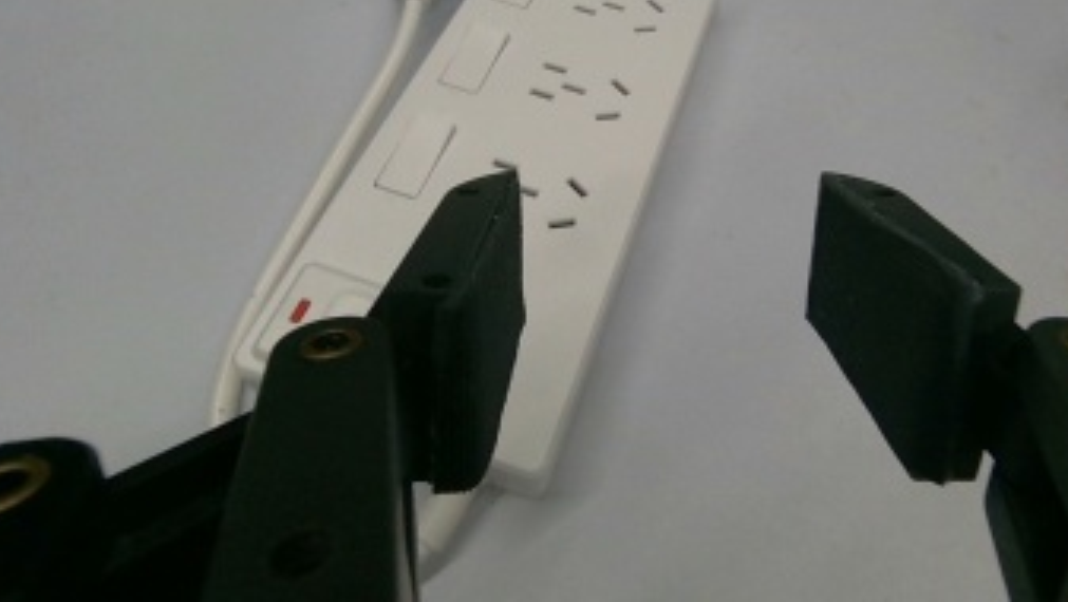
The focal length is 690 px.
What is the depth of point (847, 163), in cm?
25.7
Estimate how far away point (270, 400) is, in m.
0.064
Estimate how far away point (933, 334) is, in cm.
8.0
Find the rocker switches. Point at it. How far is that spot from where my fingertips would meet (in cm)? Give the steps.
Where the fingertips would meet: pixel (682, 234), depth ≈ 11.2 cm
Rocker switches: pixel (416, 156), depth ≈ 21.1 cm
Forward = object depth - fingertip depth = 21.1 - 11.2 = 9.9 cm
Right of the fingertips ≈ -7.3 cm
Down from the fingertips ≈ -2.2 cm
Straight-line distance = √(forward² + right² + down²) = √(9.9² + (-7.3)² + (-2.2)²) = 12.5 cm
